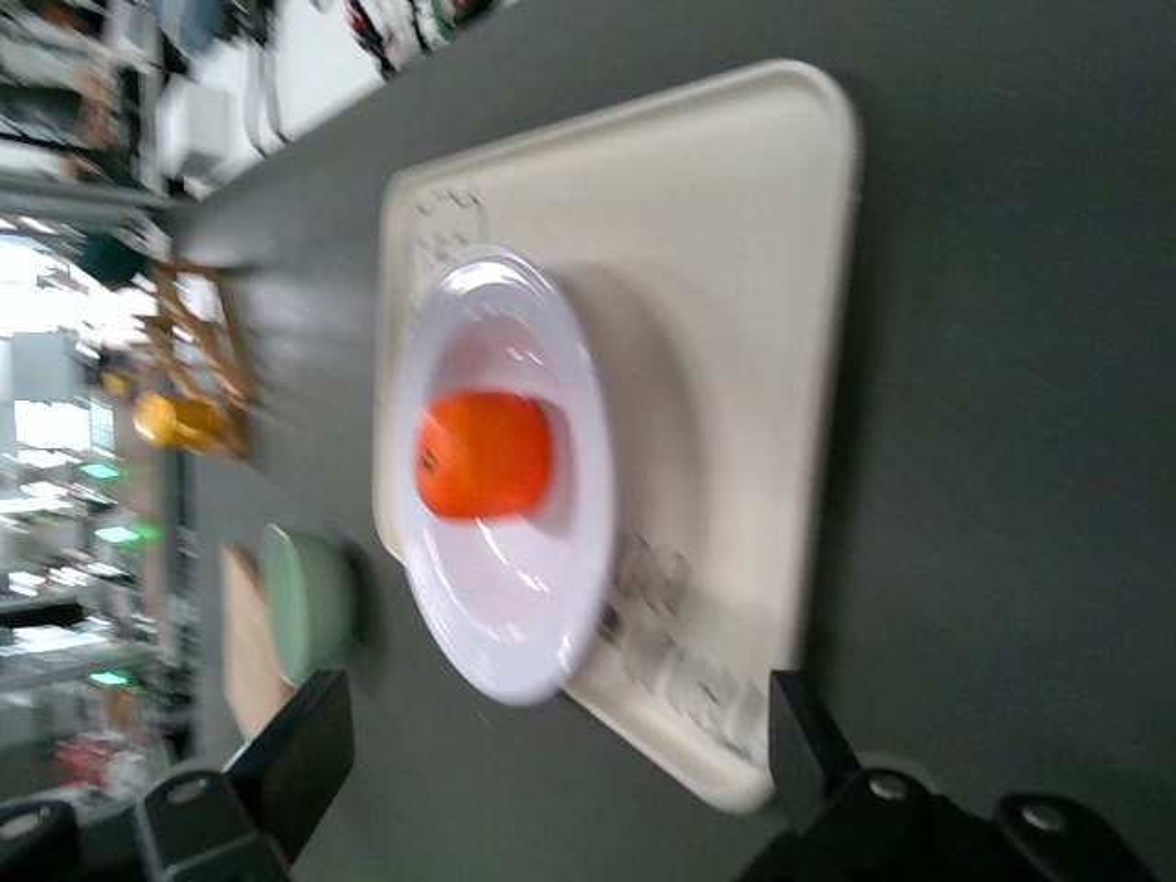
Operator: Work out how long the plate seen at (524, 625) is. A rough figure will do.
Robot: 229 millimetres.
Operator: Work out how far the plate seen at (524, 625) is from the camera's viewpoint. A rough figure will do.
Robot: 359 millimetres.
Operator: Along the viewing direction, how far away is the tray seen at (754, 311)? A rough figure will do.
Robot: 259 millimetres.
